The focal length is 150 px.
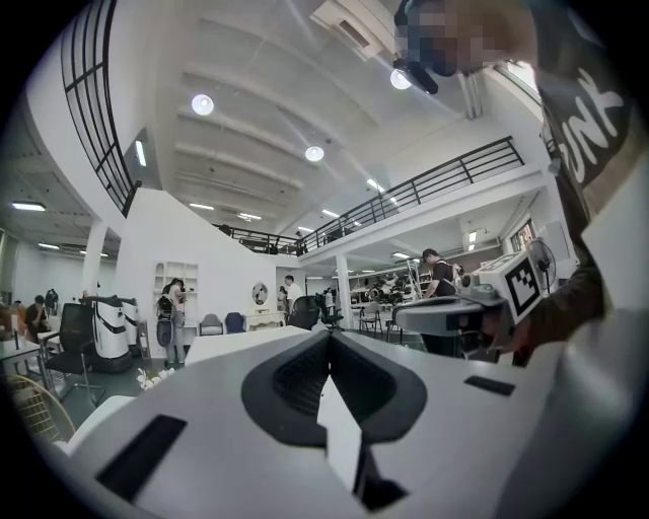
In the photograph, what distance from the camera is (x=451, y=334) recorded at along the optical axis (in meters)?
0.14

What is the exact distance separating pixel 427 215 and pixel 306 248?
471.9 centimetres

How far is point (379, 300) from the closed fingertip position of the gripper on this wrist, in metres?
3.99

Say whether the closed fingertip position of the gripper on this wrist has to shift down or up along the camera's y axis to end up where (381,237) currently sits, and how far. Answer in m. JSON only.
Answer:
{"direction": "up", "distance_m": 0.565}

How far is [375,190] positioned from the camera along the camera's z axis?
615.3 cm

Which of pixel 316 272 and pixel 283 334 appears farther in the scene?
pixel 316 272

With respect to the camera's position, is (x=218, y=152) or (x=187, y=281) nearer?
(x=187, y=281)

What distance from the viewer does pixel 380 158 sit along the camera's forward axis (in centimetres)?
476.4

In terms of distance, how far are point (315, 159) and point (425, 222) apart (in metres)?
3.24

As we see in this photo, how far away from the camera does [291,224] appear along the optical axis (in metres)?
8.00

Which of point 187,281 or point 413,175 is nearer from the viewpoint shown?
point 187,281

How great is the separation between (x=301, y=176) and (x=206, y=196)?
15.075ft

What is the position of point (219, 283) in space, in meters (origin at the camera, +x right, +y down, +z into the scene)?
(-2.503, 0.603, 3.183)

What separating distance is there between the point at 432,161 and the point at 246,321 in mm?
5971

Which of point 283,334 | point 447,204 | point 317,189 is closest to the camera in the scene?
point 283,334

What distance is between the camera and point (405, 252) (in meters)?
5.40

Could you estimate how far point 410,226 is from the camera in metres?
3.15

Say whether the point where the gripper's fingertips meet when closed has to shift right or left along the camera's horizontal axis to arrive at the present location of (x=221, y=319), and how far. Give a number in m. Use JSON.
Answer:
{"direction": "left", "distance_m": 2.407}

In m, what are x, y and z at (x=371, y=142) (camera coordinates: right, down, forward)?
(1.528, -3.825, 4.240)

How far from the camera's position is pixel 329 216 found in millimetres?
7769

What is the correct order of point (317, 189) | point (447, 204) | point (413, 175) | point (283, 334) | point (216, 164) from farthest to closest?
point (317, 189)
point (216, 164)
point (413, 175)
point (447, 204)
point (283, 334)

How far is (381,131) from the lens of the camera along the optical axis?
381.8cm

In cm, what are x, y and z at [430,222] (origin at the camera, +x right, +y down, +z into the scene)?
(221.1, -74.8, 281.4)

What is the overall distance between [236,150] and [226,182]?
1.67m

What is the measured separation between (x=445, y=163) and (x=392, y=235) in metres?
2.19

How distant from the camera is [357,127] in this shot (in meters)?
3.81

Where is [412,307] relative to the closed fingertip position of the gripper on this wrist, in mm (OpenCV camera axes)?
(113, 16, 82)
